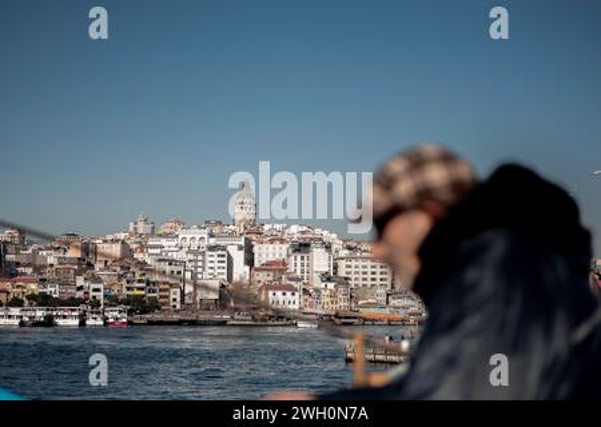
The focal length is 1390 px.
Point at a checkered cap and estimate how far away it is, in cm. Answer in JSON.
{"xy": [421, 180], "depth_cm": 344.3}
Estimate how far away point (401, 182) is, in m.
3.444
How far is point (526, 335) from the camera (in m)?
3.428
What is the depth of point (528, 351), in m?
3.429
